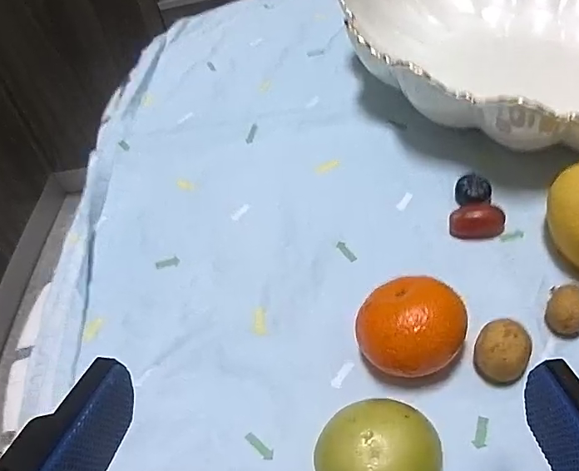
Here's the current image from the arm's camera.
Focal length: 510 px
whats closer to the camera pixel 335,8 or the green fruit at 378,458
green fruit at 378,458

Does the camera see pixel 9,14 from a shorter distance than pixel 317,319? Answer yes or no.
no

What depth would a depth sensor at the camera report for pixel 371,0 (inches)? Digits only.
14.2

Find the depth of pixel 368,252. Report lengths in inches. Digits only.
10.5

Pixel 200,384 is how far from the camera (inches)? Digits only.
9.2

What distance separates pixel 527,141 from the camera (inches)? Digits only.
9.9

So how far is pixel 9,14 from the green fruit at 378,458 (inches)? Digits only.
36.1

Estimate the distance that separates pixel 317,319 and pixel 200,384. Report lengths in inches. Digits only.
2.5

